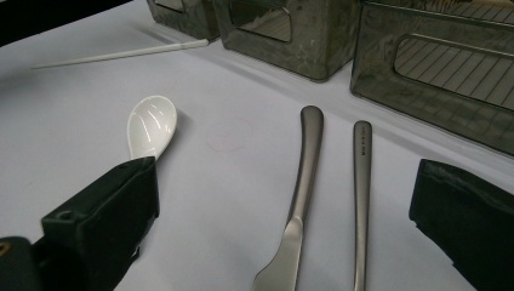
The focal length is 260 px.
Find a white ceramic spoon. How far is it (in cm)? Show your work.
Location: (150, 121)
Edges: (127, 127), (175, 127)
Apparent span = 175 - 127 = 48 px
True span ≈ 4.1 cm
Distance from the camera = focal length × true span / apparent span = 260 × 4.1 / 48 = 22.2 cm
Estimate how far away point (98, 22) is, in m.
0.464
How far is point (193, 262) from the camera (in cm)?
14.7
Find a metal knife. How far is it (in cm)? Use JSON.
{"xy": [306, 159], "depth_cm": 18.2}
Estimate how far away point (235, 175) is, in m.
0.186
